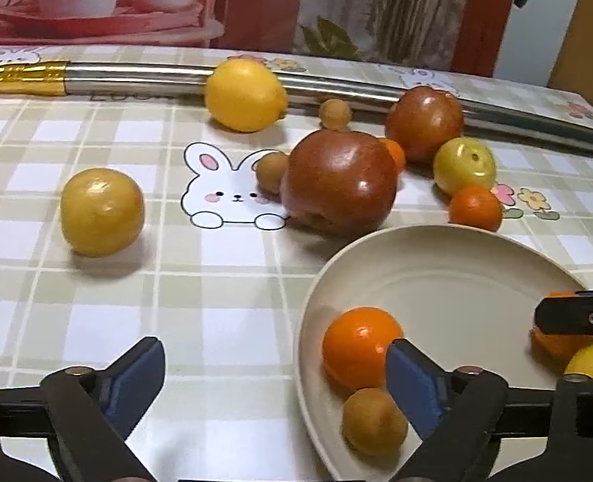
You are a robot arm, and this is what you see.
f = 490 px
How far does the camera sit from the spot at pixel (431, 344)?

9.2 in

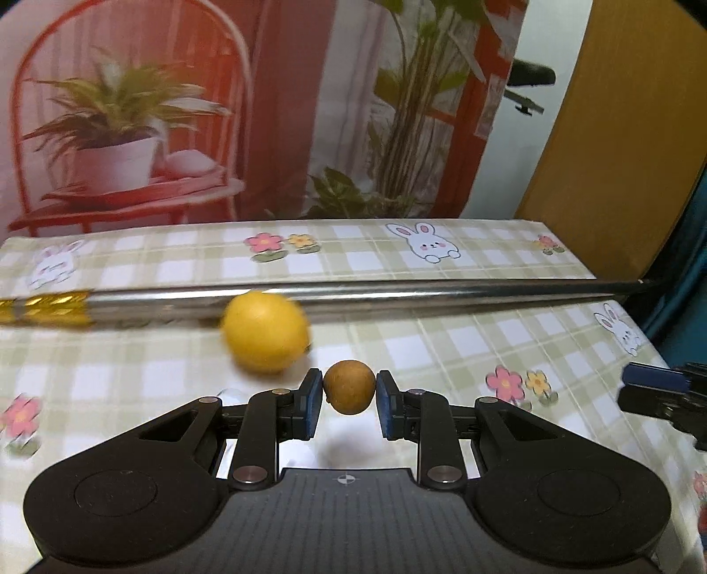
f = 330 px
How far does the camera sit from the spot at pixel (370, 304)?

11.0 in

